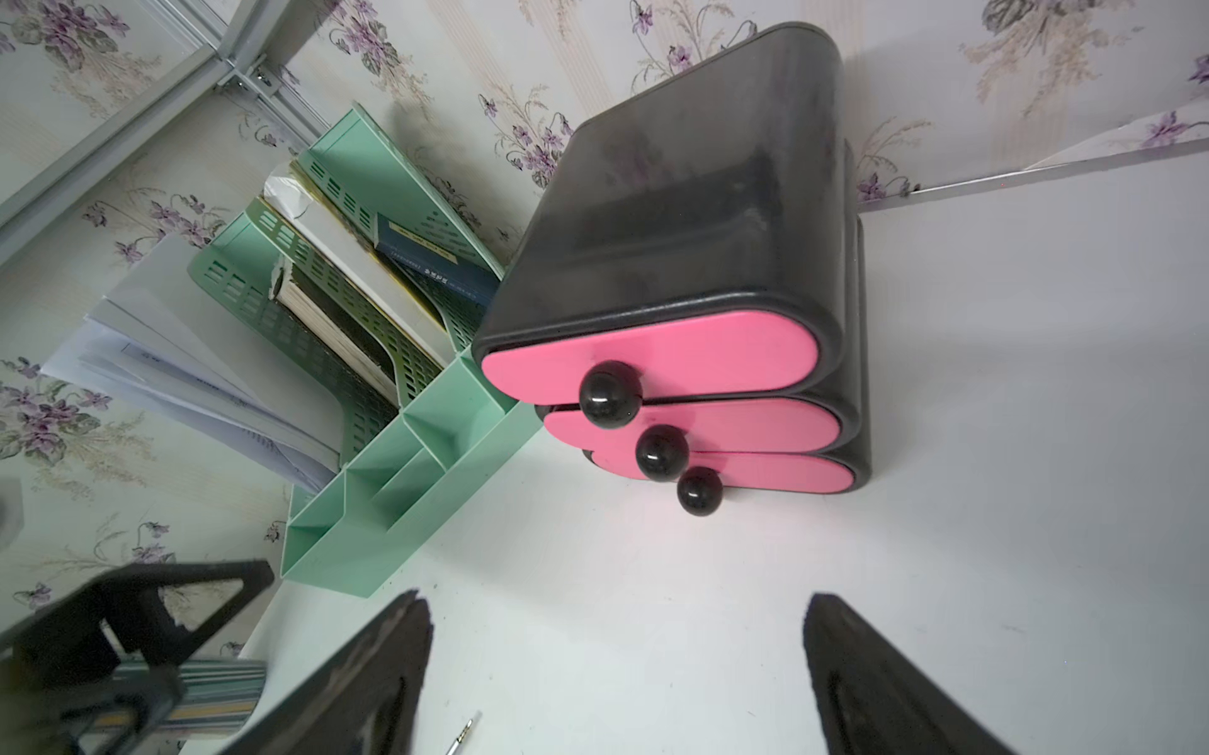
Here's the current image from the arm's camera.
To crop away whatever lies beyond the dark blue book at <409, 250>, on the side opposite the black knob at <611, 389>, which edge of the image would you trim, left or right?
left
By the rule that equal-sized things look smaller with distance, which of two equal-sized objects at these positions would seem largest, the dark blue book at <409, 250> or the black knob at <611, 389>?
the black knob
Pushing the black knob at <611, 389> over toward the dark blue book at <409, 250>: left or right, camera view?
left
